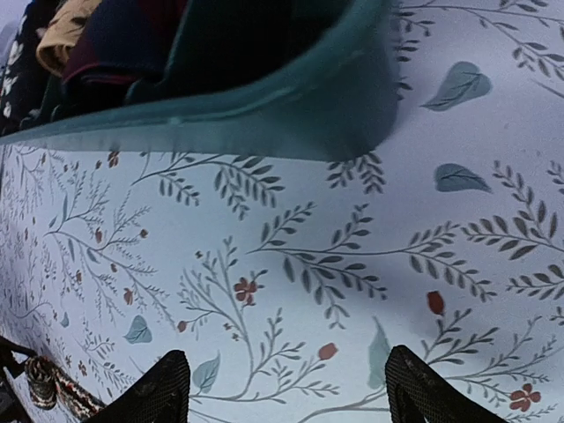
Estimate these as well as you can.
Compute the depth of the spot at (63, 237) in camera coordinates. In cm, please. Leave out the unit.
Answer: 22.8
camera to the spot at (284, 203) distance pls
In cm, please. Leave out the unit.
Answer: 13.2
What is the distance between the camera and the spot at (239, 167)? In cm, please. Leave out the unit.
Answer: 14.4
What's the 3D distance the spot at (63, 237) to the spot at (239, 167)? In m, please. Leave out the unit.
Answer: 0.206
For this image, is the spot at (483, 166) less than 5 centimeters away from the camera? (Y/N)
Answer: N
